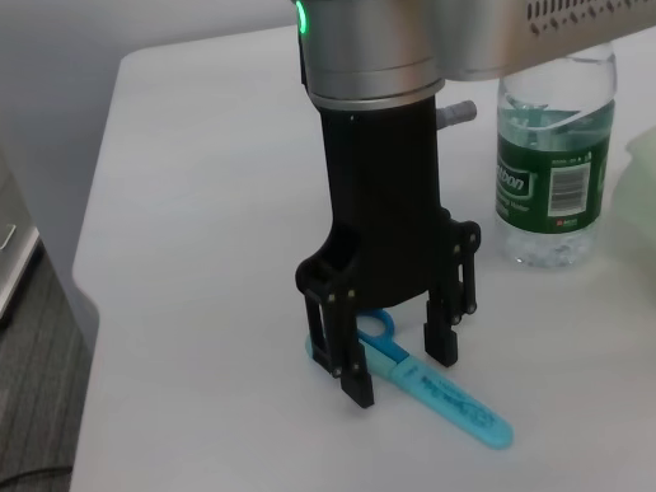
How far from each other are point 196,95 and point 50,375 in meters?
1.00

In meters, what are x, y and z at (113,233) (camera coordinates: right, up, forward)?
(-0.150, 0.009, 0.538)

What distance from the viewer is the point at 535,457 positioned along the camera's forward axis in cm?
35.0

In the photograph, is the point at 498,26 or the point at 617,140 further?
the point at 617,140

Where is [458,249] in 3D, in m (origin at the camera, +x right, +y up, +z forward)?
(0.062, -0.002, 0.367)

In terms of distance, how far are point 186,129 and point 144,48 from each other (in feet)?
0.69

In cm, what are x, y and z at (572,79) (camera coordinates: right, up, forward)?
(12.2, 8.3, 38.9)

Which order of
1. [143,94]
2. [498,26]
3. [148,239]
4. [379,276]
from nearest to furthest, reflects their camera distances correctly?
[498,26] → [379,276] → [148,239] → [143,94]

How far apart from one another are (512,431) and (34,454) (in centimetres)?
121.4

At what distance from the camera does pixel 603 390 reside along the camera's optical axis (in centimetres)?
37.7

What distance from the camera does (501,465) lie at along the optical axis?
34.8 centimetres

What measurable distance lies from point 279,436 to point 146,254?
0.19 metres

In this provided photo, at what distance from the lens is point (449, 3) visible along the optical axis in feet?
0.83

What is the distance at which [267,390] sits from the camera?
1.313 feet

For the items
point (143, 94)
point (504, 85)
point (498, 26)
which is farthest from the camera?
point (143, 94)

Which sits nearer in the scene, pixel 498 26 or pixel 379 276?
pixel 498 26

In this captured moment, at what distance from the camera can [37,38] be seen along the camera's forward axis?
800mm

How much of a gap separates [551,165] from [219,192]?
0.25 m

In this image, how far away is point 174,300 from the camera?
0.47 meters

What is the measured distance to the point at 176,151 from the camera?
0.62 metres

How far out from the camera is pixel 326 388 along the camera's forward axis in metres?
0.40

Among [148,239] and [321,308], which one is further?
[148,239]

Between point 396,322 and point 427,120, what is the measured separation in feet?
0.49
